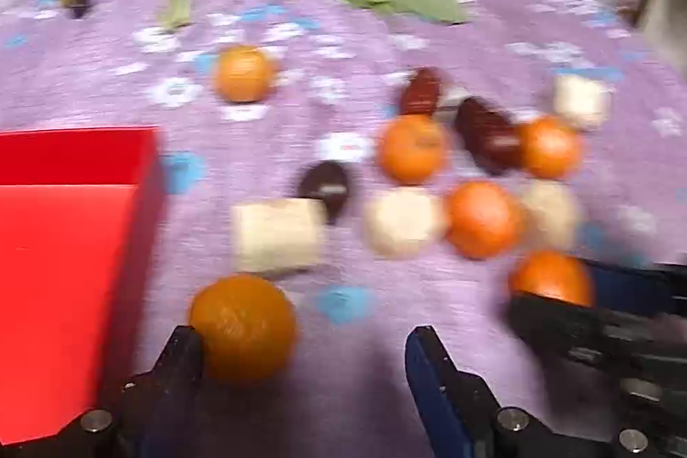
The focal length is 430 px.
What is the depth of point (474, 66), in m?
0.278
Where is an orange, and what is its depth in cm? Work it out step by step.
Pixel: (242, 318)
Edge pixels: (227, 277), (263, 377)
Apparent size = √((263 - 227)² + (377 - 277)²) = 106 px
True size ≈ 3.2 cm
Distance from the camera = focal length × true size / apparent size = 430 × 3.2 / 106 = 13.0 cm
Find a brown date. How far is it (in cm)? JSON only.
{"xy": [421, 94], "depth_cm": 21.4}
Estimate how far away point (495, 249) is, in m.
0.160
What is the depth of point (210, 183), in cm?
19.1
